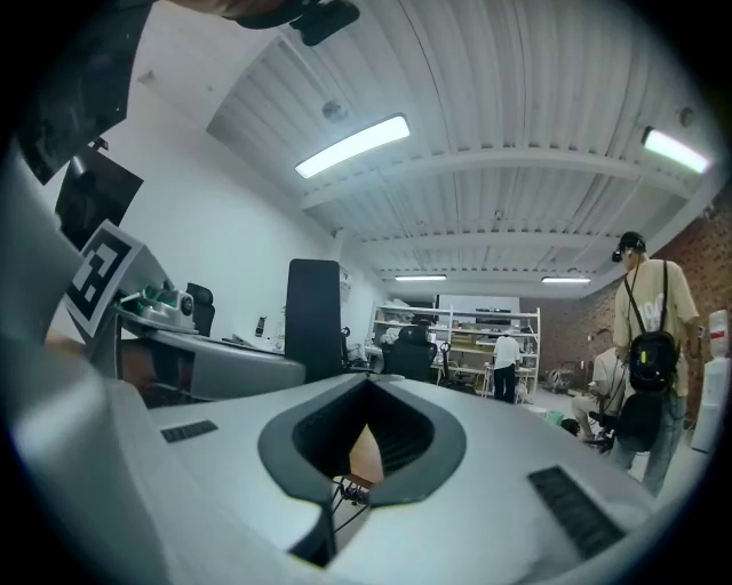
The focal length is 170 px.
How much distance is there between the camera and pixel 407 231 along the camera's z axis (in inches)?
121.64

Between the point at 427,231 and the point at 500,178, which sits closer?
the point at 500,178

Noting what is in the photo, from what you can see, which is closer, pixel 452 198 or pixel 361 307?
pixel 452 198

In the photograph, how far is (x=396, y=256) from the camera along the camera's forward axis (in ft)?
13.406

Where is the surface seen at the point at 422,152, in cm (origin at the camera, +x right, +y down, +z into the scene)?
(62.6, -151.4, 156.8)

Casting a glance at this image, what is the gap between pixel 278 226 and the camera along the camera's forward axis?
2354 millimetres

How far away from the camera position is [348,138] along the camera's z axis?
119.4cm

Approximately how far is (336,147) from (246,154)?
5.142ft

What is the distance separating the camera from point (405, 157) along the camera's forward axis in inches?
66.03

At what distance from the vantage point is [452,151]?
1.448 meters

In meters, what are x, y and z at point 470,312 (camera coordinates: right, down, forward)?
(2.419, 0.541, 3.627)

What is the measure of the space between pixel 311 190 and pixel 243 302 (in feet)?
6.352

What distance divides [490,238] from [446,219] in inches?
33.42

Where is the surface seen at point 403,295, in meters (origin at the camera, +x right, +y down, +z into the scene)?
(1.124, 0.187, 5.152)

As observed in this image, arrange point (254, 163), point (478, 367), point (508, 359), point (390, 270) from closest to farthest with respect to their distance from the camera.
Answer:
point (254, 163), point (508, 359), point (478, 367), point (390, 270)

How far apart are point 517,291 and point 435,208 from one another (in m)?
3.323

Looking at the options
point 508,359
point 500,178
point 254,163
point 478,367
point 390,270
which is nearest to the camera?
point 500,178

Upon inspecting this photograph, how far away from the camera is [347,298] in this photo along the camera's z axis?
3.475 meters

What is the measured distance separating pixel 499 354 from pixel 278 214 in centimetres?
423.4

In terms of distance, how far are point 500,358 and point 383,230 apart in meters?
3.109

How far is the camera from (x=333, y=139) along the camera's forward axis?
5.176ft

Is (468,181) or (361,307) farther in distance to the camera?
(361,307)

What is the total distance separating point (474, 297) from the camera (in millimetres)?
4400
